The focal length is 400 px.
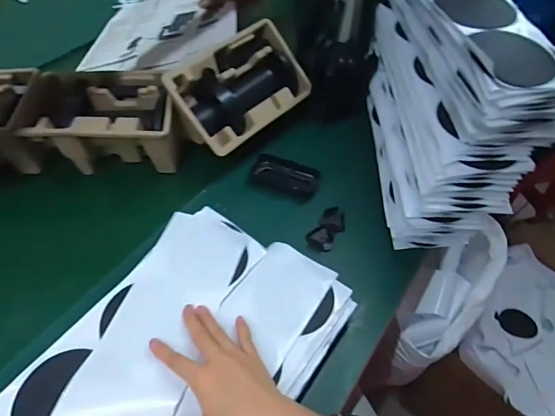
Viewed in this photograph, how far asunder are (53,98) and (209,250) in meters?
0.370

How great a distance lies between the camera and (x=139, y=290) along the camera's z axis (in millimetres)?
472

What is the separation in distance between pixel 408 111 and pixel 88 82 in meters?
0.502

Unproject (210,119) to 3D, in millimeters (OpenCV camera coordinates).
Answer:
(-105, -140, 640)

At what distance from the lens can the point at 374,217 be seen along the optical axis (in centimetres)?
59.1

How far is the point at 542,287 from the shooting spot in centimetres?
107.4

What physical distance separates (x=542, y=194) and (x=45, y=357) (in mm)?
1496

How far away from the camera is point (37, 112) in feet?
2.065

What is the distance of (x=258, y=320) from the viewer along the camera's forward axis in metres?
0.448

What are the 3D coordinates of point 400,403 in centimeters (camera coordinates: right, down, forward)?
(34.5, 54.8, 109.1)

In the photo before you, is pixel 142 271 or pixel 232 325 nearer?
pixel 232 325

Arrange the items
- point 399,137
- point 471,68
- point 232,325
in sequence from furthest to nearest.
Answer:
point 399,137 → point 232,325 → point 471,68

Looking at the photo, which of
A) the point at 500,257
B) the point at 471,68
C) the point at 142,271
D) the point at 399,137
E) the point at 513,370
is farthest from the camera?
the point at 513,370

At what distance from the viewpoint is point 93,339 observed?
43.6 cm

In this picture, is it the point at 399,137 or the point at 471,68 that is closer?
the point at 471,68

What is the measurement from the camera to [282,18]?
3.041 ft

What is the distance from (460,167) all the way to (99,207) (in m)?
0.580

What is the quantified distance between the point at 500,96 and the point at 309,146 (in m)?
0.376

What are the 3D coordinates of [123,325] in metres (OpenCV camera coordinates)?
(-0.167, 0.128, 0.447)

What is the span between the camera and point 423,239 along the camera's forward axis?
0.584m

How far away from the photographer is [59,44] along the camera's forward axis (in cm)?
105.0

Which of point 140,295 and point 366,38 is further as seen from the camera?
point 366,38

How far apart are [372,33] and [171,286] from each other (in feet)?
1.848
